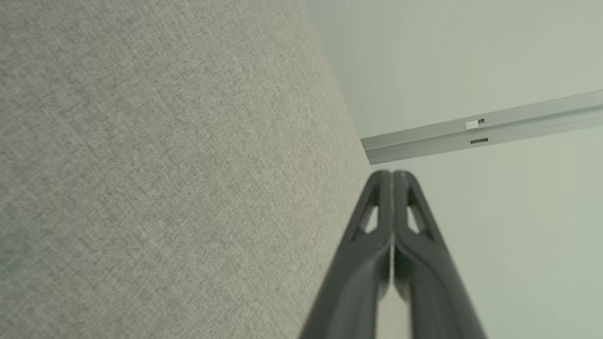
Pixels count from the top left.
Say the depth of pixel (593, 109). 60.2 centimetres
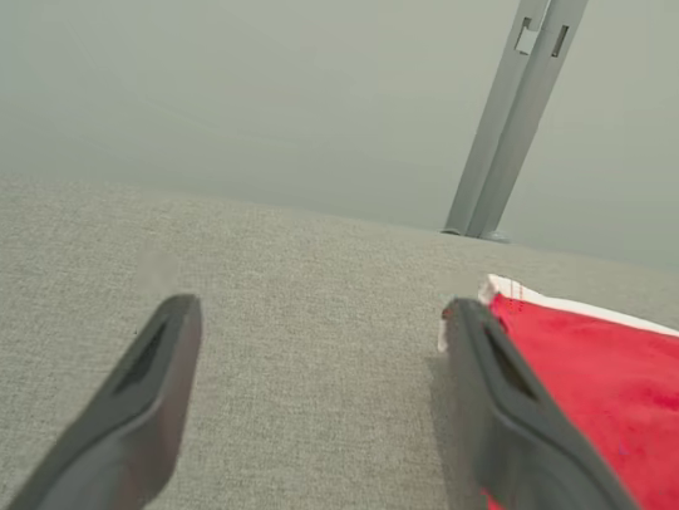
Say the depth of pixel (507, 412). 8.0 centimetres
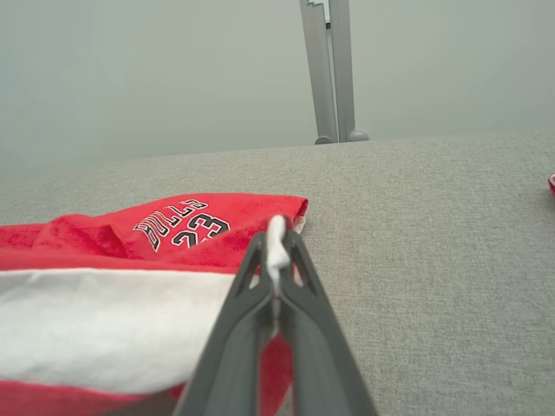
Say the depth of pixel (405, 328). 19.9 centimetres
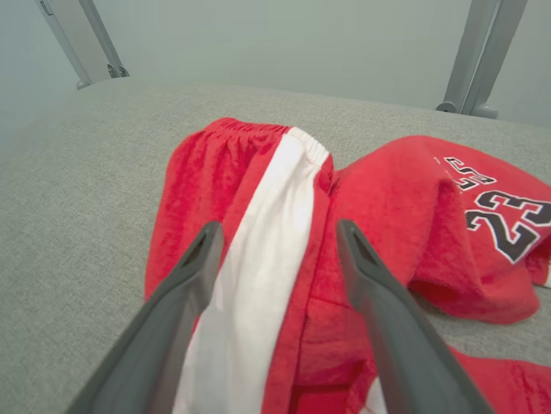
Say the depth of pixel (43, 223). 23.7 centimetres
